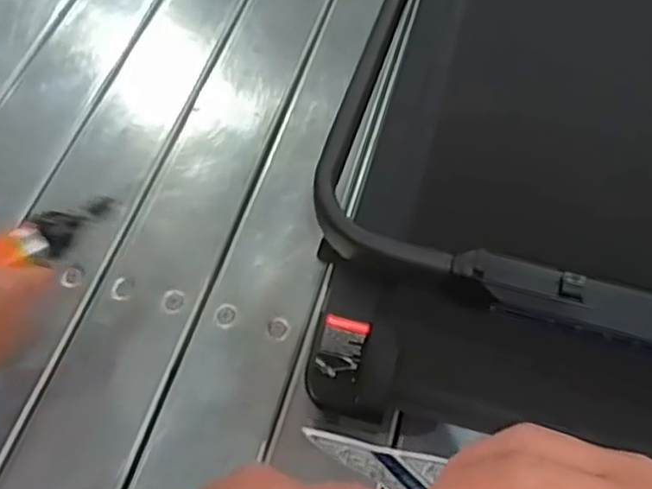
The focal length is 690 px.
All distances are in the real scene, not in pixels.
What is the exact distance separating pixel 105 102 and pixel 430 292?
450mm

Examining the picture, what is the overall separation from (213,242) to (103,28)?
346 millimetres

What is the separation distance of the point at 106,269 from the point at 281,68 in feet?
0.99

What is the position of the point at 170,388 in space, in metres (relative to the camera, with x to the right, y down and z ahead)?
(-0.135, 0.123, 0.623)

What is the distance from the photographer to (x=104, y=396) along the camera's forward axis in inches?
24.40

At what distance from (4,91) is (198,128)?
0.23m

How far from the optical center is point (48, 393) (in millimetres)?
623

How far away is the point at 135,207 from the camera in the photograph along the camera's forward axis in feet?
2.33

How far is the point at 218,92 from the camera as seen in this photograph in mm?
787

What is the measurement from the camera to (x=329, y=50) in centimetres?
81.1

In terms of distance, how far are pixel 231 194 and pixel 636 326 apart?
0.40 meters

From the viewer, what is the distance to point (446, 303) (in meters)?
0.55

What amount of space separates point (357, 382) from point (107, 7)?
1.942 ft

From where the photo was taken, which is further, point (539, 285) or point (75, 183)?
point (75, 183)

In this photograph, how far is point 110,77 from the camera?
804mm

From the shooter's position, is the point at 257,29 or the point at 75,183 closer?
the point at 75,183

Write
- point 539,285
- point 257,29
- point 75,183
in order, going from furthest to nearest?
point 257,29 → point 75,183 → point 539,285

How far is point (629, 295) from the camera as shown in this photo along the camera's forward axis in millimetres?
515

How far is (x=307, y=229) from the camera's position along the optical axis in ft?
2.27

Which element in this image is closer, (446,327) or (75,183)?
(446,327)

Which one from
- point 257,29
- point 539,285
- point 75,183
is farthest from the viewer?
point 257,29

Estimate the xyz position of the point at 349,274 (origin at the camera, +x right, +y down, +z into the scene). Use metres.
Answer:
(0.021, 0.024, 0.589)

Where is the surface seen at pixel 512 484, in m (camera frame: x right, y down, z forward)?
(0.061, 0.077, 0.226)
